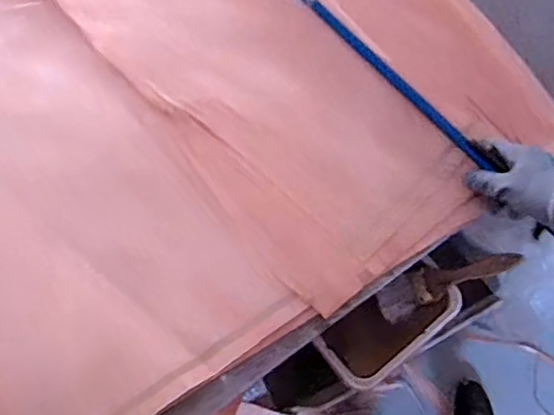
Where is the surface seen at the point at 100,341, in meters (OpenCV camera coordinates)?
(-0.167, 0.128, 0.547)

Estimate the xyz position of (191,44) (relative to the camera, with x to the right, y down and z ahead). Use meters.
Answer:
(-0.102, -0.195, 0.674)

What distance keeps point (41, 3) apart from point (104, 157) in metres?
0.246

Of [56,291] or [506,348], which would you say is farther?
[506,348]

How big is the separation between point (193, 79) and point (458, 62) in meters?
0.325

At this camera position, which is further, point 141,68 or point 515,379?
point 515,379

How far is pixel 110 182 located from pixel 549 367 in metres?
1.151

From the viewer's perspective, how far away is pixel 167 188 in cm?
61.4

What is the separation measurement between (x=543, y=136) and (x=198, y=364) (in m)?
0.470

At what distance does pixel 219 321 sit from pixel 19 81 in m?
0.361

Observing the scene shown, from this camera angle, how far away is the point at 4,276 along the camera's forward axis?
56.8 centimetres

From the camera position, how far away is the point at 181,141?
2.072 ft

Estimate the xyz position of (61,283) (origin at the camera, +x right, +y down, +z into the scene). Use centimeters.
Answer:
(-21.2, 7.5, 56.8)

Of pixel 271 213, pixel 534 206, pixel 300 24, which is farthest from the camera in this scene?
pixel 300 24

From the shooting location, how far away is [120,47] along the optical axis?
672 mm

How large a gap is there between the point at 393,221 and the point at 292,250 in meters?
0.116

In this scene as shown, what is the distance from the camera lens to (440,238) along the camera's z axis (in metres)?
0.612

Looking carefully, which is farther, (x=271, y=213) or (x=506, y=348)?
(x=506, y=348)

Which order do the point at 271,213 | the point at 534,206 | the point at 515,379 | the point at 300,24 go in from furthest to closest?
the point at 515,379 > the point at 300,24 > the point at 271,213 > the point at 534,206

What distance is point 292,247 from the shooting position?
59.1 centimetres

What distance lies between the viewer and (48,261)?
0.577m

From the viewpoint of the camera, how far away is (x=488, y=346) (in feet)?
4.251

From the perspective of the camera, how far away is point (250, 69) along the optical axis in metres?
0.661
